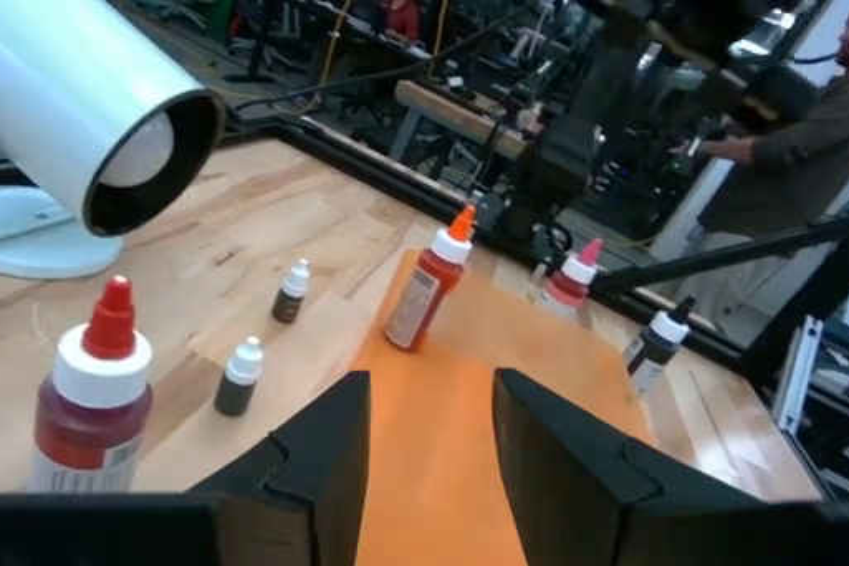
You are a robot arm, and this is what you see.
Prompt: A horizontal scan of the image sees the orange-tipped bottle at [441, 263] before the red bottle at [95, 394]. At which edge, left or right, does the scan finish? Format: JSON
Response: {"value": "left"}

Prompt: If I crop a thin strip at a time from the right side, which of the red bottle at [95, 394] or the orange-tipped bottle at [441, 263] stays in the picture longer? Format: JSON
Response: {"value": "the red bottle"}

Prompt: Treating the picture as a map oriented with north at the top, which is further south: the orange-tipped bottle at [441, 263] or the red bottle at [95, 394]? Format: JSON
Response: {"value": "the red bottle"}

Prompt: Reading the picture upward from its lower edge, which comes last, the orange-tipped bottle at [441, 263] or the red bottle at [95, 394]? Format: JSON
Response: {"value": "the orange-tipped bottle"}

